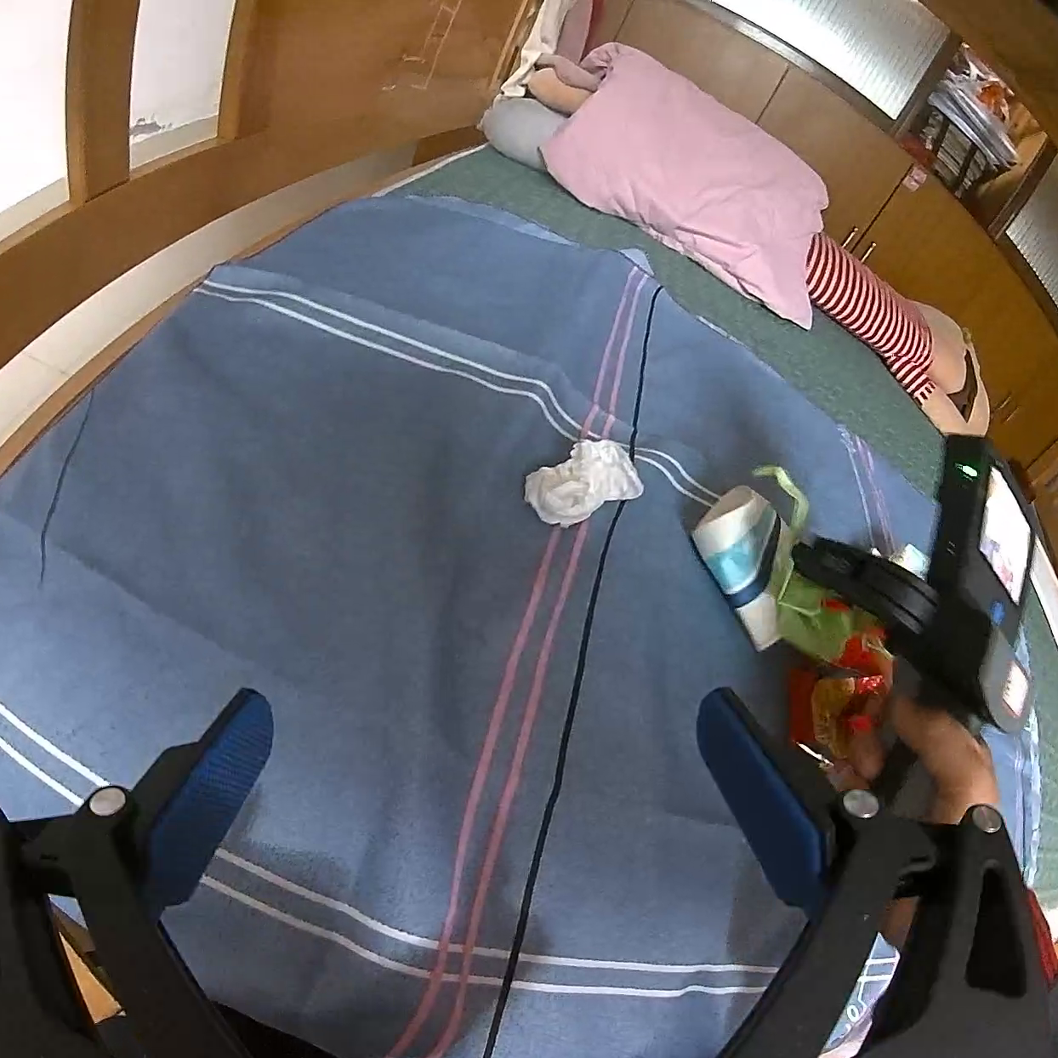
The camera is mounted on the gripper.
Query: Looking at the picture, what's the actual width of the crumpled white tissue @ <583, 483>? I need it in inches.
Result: 1.3 in.
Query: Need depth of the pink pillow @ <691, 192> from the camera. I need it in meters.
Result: 0.591 m.
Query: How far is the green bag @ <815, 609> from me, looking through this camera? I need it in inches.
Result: 10.3 in.
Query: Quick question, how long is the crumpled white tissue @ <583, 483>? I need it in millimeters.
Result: 63 mm.
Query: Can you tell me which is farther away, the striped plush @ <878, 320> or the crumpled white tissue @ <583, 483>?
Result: The striped plush.
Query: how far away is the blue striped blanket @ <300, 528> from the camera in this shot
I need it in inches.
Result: 9.5 in.
